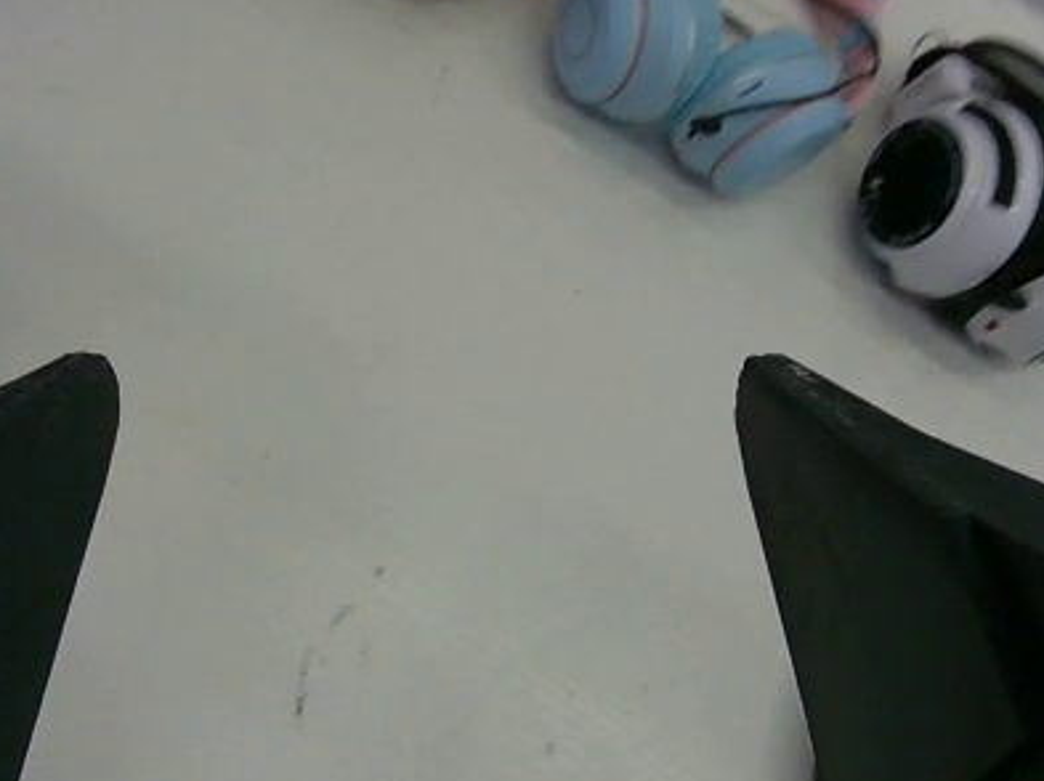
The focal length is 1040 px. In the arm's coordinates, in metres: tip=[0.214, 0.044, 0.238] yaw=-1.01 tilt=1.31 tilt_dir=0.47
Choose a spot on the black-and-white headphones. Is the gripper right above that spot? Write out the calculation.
Black-and-white headphones: at (1008, 219)
Where the gripper would land: (235, 580)
Gap right in the picture ≈ 0.315 m
Gap up in the picture ≈ 0.153 m
Picture right, in the arm's axes = (cos(yaw), sin(yaw)) = (cos(-1.01), sin(-1.01)) = (0.532, -0.847)
Picture up, in the arm's axes = (-sin(yaw), cos(yaw)) = (0.847, 0.532)
Move = gap right × picture right + gap up × picture up = 0.315 × (0.532, -0.847) + 0.153 × (0.847, 0.532) = (0.297, -0.185) m
Goal = tip + move = (0.214, 0.044) + (0.297, -0.185) = (0.511, -0.141) m
Distance to move = √(0.297² + (-0.185)²) = 0.350 m
Lined up (within 0.02 m)? 0.350 ≥ 0.02, so no
